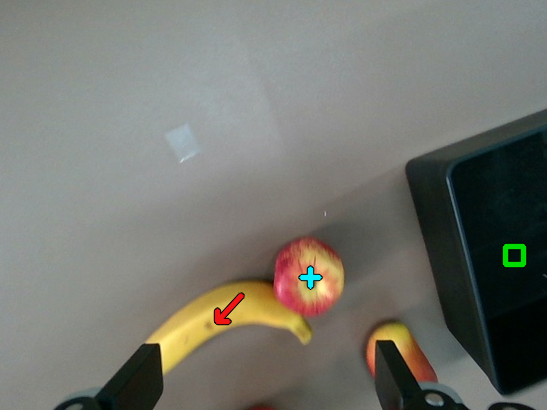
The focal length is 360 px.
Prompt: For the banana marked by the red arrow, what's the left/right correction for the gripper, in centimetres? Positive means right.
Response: -6.5

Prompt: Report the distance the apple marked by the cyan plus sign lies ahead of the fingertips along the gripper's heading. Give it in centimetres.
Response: 16.9

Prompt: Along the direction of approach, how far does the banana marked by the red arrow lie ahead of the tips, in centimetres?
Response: 18.5

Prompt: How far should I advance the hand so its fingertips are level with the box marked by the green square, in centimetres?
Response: 26.7

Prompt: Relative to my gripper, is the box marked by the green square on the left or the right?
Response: right

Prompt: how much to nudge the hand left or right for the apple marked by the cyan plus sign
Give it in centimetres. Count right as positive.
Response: 2.5

